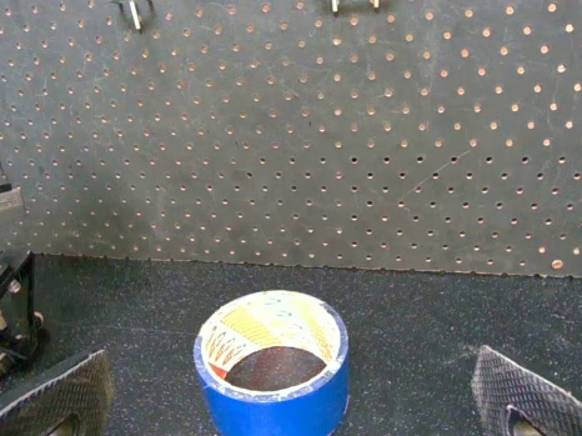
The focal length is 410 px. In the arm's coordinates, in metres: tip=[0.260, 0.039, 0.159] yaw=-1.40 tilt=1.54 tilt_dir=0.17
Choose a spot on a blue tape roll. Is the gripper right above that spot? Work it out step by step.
Blue tape roll: at (270, 370)
Spot straight below the gripper: below the image
Offset right in the image ≈ -0.029 m
Offset up in the image ≈ 0.125 m
Image right, in the arm's axes = (cos(yaw), sin(yaw)) = (cos(-1.40), sin(-1.40)) = (0.170, -0.985)
Image up, in the arm's axes = (-sin(yaw), cos(yaw)) = (0.985, 0.170)
Move = offset right * image right + offset up * image up = -0.029 * (0.170, -0.985) + 0.125 * (0.985, 0.170) = (0.118, 0.050) m
Goal = tip + move = (0.260, 0.039) + (0.118, 0.050) = (0.378, 0.089) m
Distance to move = sqrt(0.118^2 + 0.050^2) = 0.128 m
Lined up (within 0.02 m)? 0.128 >= 0.02, so no
